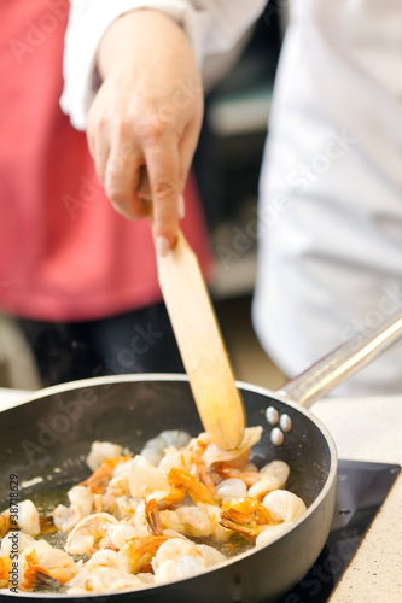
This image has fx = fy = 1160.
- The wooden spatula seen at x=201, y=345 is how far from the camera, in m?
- Roughly 0.882 metres.
